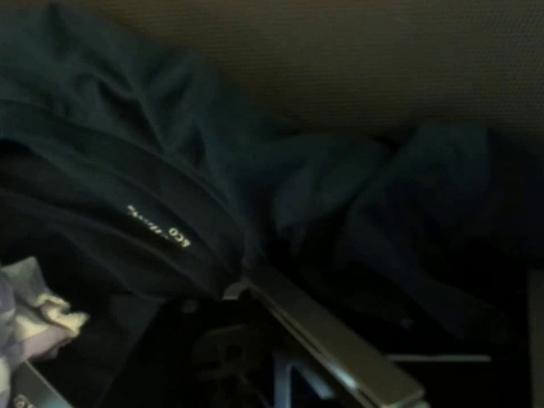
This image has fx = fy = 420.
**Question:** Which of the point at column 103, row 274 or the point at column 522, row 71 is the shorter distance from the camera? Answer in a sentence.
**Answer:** Comparing the point at column 103, row 274 with the point at column 522, row 71, the nearer to the camera is the point at column 522, row 71.

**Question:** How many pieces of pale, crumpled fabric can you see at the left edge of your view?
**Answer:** Just one

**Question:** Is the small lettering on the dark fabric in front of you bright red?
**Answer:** No, the lettering on the dark fabric is pale, close to white.

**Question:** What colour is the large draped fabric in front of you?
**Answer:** It is a very dark navy or blue-black.

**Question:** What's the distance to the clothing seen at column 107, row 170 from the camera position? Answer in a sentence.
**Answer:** As far as I can tell, the clothing seen at column 107, row 170 is 0.154 m from the camera.

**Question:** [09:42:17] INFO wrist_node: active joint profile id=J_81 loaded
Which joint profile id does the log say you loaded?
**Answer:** J_81

